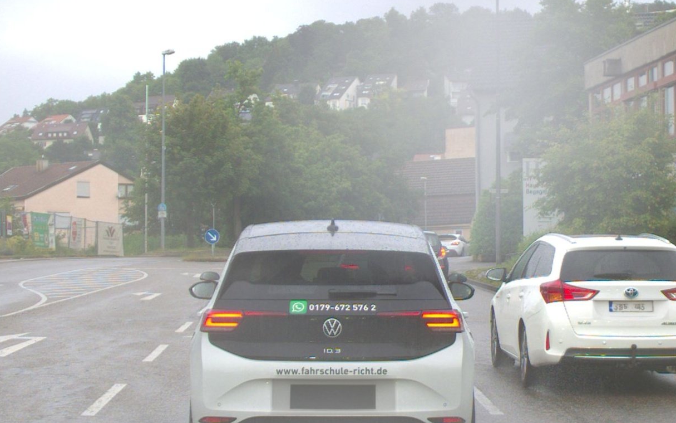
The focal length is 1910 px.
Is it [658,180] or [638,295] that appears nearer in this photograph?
[638,295]

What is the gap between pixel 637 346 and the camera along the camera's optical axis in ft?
54.5

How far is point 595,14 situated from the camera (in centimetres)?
6852

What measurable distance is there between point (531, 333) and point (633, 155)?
2183 centimetres

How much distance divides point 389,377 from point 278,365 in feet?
2.08

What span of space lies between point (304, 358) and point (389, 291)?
615 mm

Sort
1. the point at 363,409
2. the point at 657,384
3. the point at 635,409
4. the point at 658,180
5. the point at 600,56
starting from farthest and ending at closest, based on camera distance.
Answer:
the point at 600,56 → the point at 658,180 → the point at 657,384 → the point at 635,409 → the point at 363,409

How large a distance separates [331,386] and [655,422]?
4.89 m

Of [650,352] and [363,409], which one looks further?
[650,352]

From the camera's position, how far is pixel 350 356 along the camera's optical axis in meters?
10.9

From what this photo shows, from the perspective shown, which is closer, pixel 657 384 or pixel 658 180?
pixel 657 384

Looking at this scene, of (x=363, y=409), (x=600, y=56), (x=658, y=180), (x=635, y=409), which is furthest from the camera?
(x=600, y=56)

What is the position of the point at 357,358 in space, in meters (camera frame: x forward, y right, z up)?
(10.85, 0.11, -0.83)

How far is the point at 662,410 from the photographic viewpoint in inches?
654

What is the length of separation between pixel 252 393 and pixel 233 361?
0.22m

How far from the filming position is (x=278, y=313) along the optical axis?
35.7 ft

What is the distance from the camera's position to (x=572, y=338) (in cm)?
1676

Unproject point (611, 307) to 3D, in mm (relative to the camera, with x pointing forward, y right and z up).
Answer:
(16724, 2403, -837)

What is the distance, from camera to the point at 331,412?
1075 centimetres

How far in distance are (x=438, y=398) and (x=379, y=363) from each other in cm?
40

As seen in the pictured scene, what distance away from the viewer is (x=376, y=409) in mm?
10782

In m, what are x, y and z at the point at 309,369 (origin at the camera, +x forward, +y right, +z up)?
(10.82, -0.16, -0.89)

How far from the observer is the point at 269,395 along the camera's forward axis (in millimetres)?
10833
